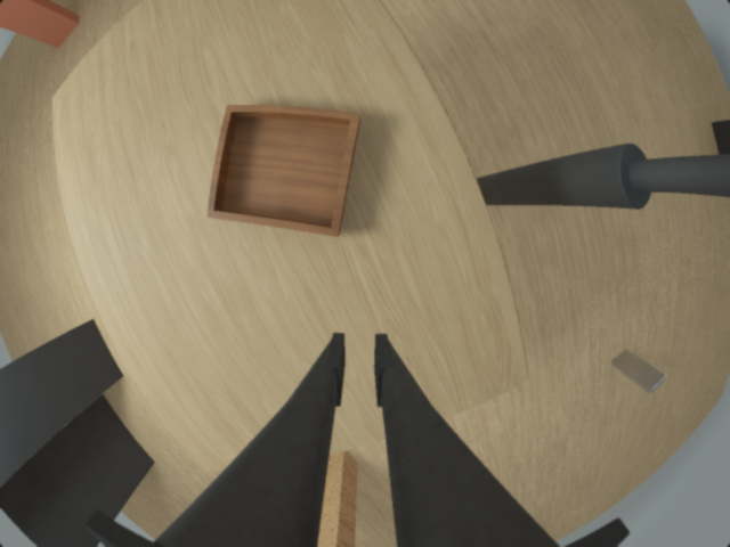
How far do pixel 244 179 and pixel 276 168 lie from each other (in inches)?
1.41

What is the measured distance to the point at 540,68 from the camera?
85.4 cm

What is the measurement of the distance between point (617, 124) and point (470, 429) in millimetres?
1772

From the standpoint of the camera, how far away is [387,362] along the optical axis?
0.11m

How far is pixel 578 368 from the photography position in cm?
116.9

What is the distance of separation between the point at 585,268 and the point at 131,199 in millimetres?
1552

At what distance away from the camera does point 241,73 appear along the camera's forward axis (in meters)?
0.23

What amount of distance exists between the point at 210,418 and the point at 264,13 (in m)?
0.54

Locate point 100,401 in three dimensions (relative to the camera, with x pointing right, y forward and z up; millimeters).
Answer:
(-1838, 1200, -893)

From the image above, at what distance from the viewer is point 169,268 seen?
0.28 m

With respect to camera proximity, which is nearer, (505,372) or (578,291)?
(505,372)

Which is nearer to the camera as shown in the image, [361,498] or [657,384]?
[657,384]

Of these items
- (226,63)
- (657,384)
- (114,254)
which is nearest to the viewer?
(226,63)

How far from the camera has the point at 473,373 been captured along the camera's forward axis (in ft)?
1.00

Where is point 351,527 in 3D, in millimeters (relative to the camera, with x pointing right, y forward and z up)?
(-56, 860, -1082)

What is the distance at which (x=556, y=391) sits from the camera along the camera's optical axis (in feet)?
3.92

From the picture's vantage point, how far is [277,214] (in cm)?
26.5

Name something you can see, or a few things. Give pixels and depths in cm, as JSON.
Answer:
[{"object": "tray", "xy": [284, 166], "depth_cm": 25.5}]
